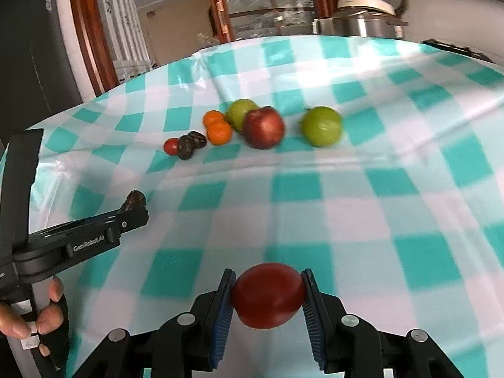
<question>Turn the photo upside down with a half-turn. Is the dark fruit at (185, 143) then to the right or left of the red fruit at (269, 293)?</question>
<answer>Right</answer>
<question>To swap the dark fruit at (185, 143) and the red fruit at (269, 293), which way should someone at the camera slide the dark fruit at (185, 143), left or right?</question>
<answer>Right</answer>
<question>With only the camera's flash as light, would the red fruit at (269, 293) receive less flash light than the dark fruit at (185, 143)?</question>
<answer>No</answer>
